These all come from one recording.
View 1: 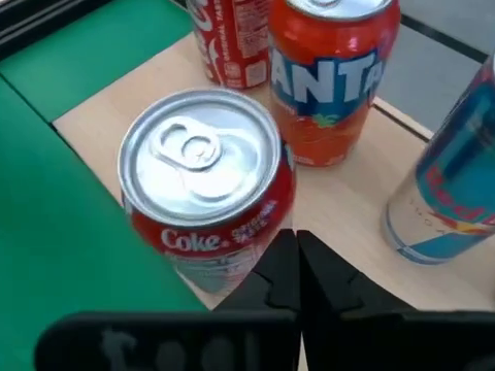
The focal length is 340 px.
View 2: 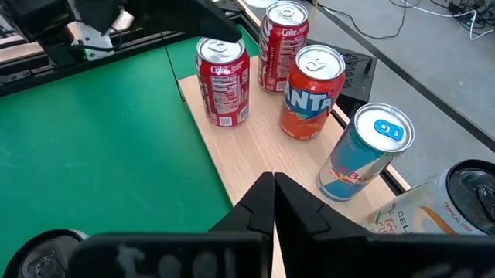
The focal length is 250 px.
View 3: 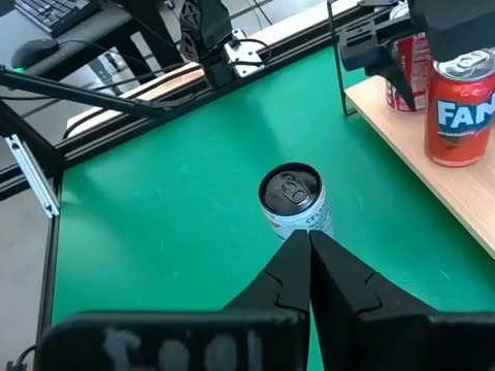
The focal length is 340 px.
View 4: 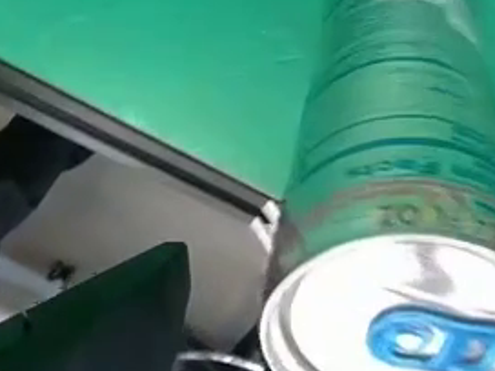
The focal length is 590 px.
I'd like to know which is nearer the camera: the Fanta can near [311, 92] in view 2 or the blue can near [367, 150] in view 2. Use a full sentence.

The Fanta can near [311, 92] in view 2 and the blue can near [367, 150] in view 2 differ in depth, and the closer of them is the blue can.

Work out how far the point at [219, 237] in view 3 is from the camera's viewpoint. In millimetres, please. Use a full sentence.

The picture puts the point at [219, 237] in view 3 at a depth of 470 mm.

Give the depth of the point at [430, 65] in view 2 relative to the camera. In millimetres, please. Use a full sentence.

From where the picture was taken, the point at [430, 65] in view 2 is about 1731 mm away.

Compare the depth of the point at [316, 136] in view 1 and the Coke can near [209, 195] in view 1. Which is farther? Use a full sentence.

Of the point at [316, 136] in view 1 and the Coke can near [209, 195] in view 1, the one farther from the camera is the point at [316, 136] in view 1.

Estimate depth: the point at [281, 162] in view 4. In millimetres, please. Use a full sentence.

Seen from the camera, the point at [281, 162] in view 4 lies at a depth of 247 mm.

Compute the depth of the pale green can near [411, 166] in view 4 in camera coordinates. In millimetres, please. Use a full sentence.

Looking through the camera, the pale green can near [411, 166] in view 4 is about 97 mm away.

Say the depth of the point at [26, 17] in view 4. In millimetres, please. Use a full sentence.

From the lens, the point at [26, 17] in view 4 is about 231 mm away.

